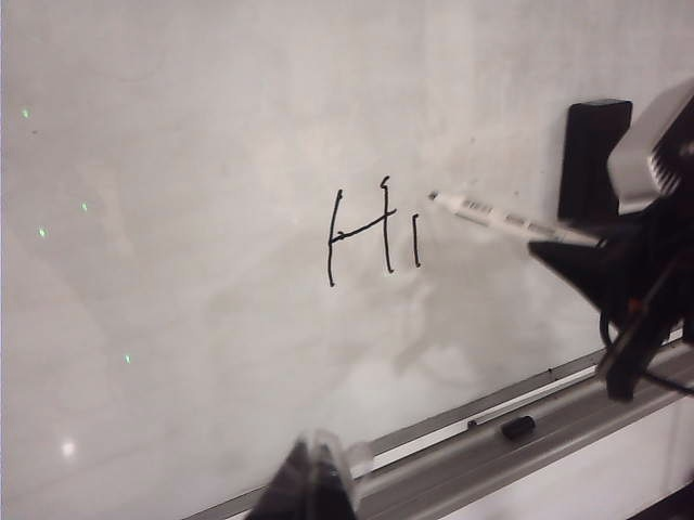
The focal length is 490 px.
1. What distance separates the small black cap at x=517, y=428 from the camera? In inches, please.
~20 inches
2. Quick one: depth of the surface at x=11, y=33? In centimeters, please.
~25 centimeters
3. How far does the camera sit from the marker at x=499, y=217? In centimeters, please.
~33 centimeters
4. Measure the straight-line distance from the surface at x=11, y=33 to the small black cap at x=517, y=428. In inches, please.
~21 inches
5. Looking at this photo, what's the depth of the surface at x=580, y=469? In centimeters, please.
~59 centimeters
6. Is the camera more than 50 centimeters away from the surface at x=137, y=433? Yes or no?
no
